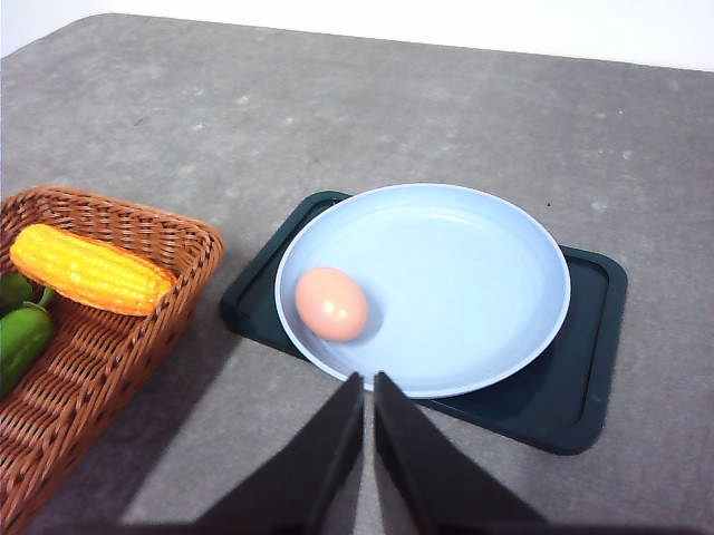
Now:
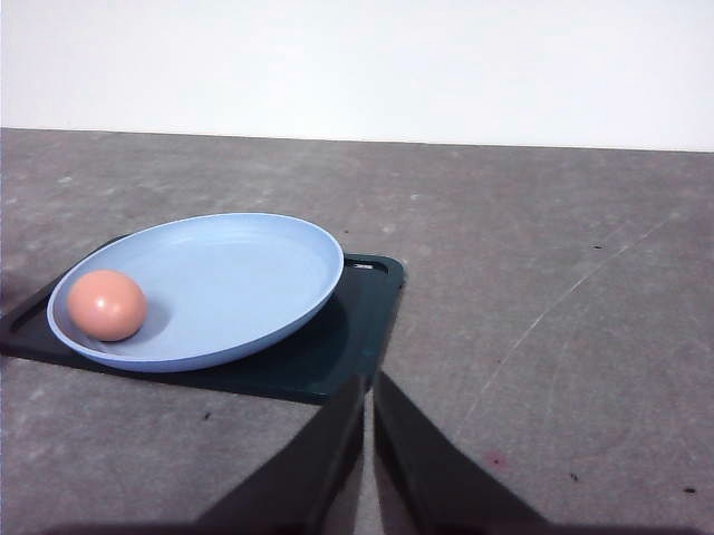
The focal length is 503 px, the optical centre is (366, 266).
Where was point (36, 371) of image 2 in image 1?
[267, 358]
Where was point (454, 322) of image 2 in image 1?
[689, 361]
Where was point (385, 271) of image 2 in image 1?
[606, 278]
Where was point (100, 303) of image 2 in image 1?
[328, 308]
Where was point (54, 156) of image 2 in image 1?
[225, 64]
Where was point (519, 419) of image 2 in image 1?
out of view
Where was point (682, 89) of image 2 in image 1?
out of view
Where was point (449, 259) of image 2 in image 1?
[677, 261]
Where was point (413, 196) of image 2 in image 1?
[625, 154]
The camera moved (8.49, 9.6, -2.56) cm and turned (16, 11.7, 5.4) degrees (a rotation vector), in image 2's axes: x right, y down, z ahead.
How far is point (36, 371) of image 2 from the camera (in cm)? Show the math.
Same point in image 1: (267, 358)
Lens distortion: small
Corrected for the turn = (267, 358) rotated by (-16, -11.7, -5.4) degrees = (155, 544)
Parallax in y = 544 − 371 = 173 px
Pixels from centre = 544 − 266 = 278 px
Depth = (focal length × move down − pixels from centre × move ahead) ÷ parallax = (503 × 9.6 − 278 × (-2.56)) ÷ 173 = (4828.8 − (-711.68)) ÷ 173 = 5540.48 ÷ 173 = 32.0 cm
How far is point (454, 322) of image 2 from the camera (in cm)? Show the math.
Same point in image 1: (689, 361)
Lens distortion: small
Corrected for the turn = (689, 361) rotated by (-16, -11.7, -5.4) degrees = (592, 473)
Parallax in y = 473 − 322 = 151 px
Pixels from centre = 473 − 266 = 207 px
Depth = (focal length × move down − pixels from centre × move ahead) ÷ parallax = (503 × 9.6 − 207 × (-2.56)) ÷ 151 = (4828.8 − (-529.92)) ÷ 151 = 5358.72 ÷ 151 = 35.5 cm
